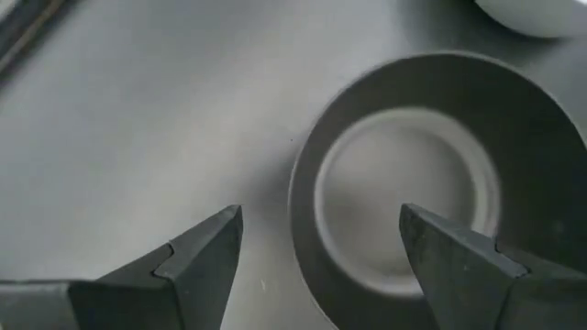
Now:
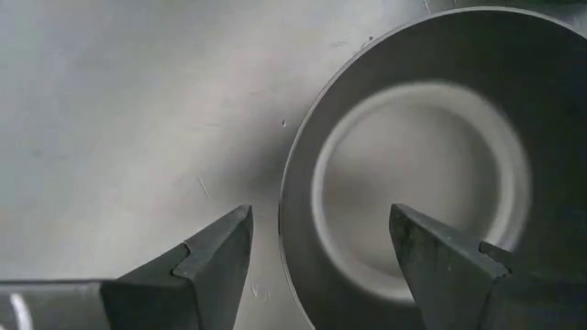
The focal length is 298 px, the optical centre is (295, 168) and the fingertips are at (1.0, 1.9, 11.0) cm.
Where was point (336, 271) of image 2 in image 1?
[341, 272]
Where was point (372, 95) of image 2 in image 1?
[363, 119]
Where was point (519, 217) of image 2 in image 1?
[494, 224]
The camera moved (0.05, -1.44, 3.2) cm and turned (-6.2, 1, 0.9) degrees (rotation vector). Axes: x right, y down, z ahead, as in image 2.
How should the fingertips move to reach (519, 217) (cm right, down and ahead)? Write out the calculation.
Same point in image 1: (494, 224)
Lens distortion: small
Without the rotation = (494, 224) rotated by (6.2, -1, -0.9) degrees = (485, 188)
Parallax in x = 485 - 519 = -34 px
Pixels from centre = 485 - 295 = 190 px
Depth = (focal length · move right - pixels from centre · move ahead) / parallax = (298 · 0.05 - 190 · 3.2) / (-34) = (14.9 - 608) / (-34) = -593.1 / (-34) = 17.4 cm
Right of the camera = (x - centre x) · depth / focal length = (519 - 295) · 17.4 / 298 = 13.1 cm
Down from the camera = (y - centre y) · depth / focal length = (217 - 168) · 17.4 / 298 = 2.9 cm
Offset = (right, down, depth) - fingertips = (13.1, 2.9, 17.4) - (1.0, 1.9, 11.0) = (12.1, 1.0, 6.4) cm
Would closing now pinch that exact spot? no
